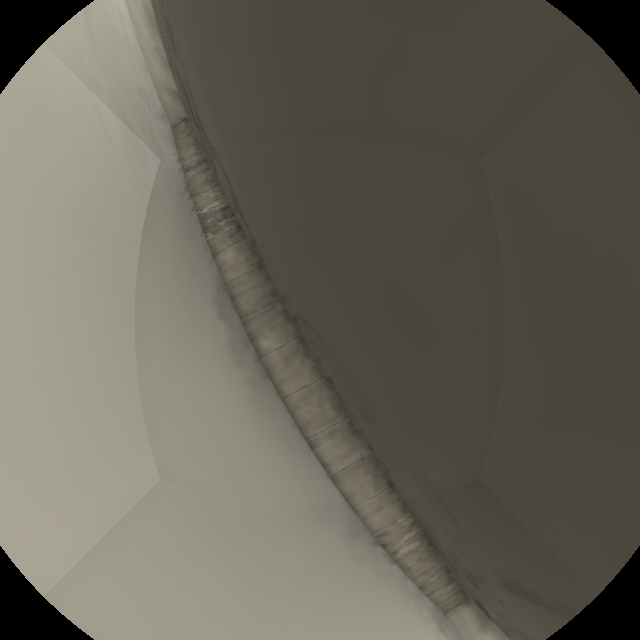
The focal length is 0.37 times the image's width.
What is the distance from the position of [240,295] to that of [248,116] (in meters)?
0.711

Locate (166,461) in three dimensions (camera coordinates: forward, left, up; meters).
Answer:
(0.108, 0.097, -0.090)

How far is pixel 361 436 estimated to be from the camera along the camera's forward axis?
26.96 inches

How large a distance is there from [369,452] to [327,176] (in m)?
0.776

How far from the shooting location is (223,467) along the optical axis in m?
0.170

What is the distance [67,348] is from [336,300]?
190 mm

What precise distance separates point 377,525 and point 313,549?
62.9 centimetres

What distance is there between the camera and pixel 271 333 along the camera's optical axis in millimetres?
771

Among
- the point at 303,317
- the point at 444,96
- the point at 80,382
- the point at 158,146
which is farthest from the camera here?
the point at 158,146

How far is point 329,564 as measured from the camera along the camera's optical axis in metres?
0.187

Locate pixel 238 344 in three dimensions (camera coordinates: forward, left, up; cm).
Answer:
(54.9, 19.8, -6.0)

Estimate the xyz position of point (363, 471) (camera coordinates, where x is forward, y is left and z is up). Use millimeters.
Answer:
(652, -142, -494)

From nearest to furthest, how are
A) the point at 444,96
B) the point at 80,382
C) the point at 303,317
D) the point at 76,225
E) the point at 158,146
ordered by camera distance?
the point at 444,96, the point at 80,382, the point at 76,225, the point at 303,317, the point at 158,146

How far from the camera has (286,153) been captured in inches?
4.69

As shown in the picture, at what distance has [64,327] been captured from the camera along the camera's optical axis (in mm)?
73

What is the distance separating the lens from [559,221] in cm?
2.4

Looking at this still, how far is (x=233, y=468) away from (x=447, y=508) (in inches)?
9.07

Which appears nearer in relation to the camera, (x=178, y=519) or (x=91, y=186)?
(x=178, y=519)

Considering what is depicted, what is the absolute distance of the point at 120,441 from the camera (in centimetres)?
8.2

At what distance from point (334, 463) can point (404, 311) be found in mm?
726

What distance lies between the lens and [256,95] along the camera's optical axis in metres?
0.100

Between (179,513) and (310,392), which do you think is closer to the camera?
(179,513)

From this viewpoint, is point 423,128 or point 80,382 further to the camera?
point 80,382
